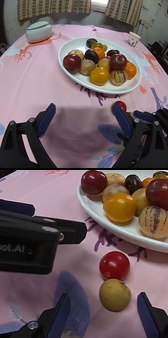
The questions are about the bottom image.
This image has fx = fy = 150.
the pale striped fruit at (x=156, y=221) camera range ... 14.6 centimetres
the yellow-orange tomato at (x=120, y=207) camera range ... 16.9 centimetres
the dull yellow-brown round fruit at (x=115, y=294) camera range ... 11.8 centimetres
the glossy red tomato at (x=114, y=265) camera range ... 13.4 centimetres
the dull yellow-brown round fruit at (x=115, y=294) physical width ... 2.9 centimetres
